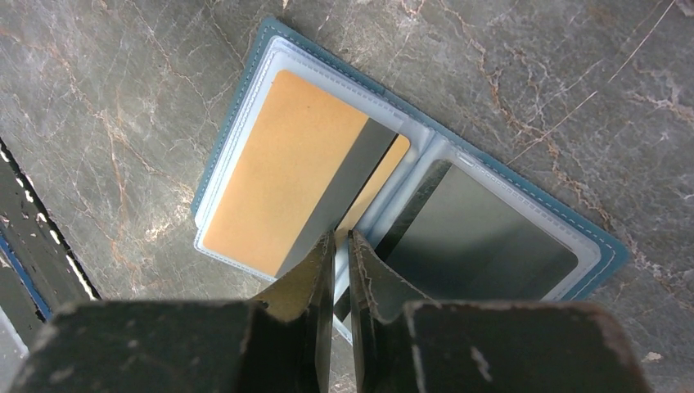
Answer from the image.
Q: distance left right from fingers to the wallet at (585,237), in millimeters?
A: From here, 81 mm right.
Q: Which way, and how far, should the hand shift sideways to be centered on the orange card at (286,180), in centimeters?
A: It's 2.1 cm left.
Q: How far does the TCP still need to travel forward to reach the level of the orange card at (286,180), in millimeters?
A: Estimated 11 mm.
